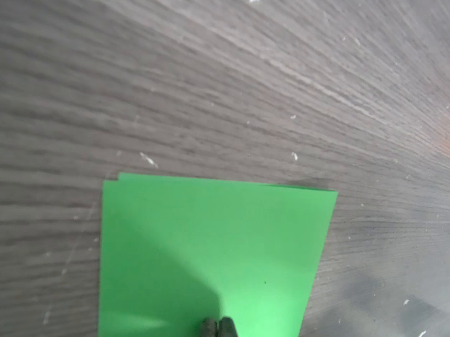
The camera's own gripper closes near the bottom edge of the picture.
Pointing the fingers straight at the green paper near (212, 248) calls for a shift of 0 millimetres right and 33 millimetres up.
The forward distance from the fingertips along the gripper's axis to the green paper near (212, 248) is 9 millimetres.
